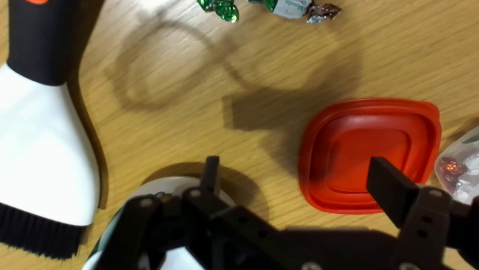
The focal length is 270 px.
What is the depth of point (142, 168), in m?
0.25
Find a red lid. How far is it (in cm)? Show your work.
Position in the image: (363, 128)
Edge pixels: (299, 156), (436, 156)
Size in pixels = 436 - 299 = 137 px
True size ≈ 11.7 cm
Depth = focal length · true size / size in pixels = 270 · 11.7 / 137 = 23.1 cm
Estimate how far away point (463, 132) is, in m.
0.23
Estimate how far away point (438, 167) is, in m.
0.24
